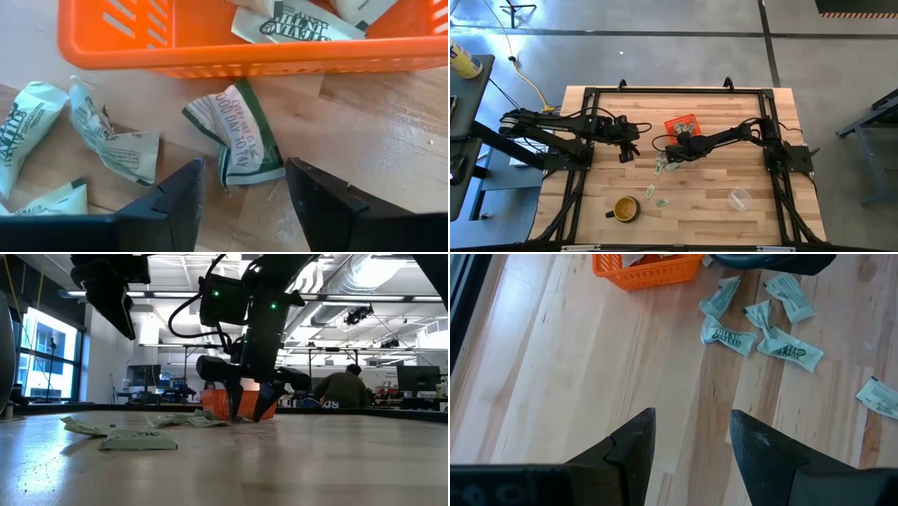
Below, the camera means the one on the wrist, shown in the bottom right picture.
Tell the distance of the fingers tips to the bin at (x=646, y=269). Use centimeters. It measures 17.7 cm.
